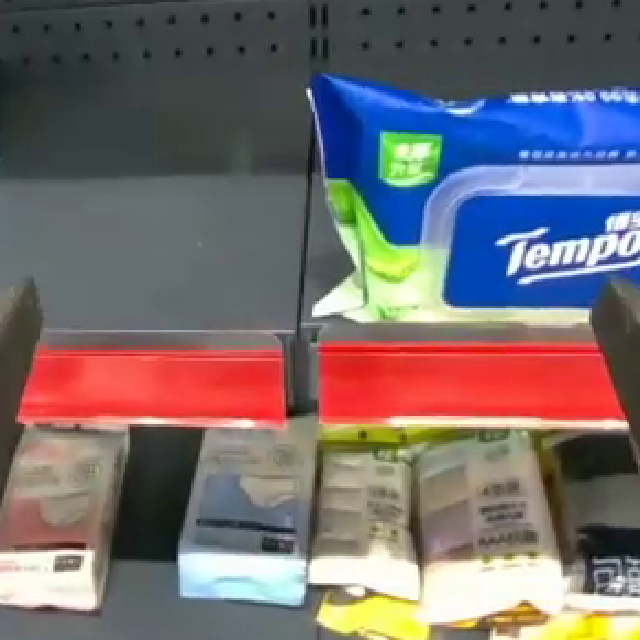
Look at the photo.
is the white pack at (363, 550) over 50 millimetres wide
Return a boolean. True
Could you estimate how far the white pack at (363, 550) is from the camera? About 652 millimetres.
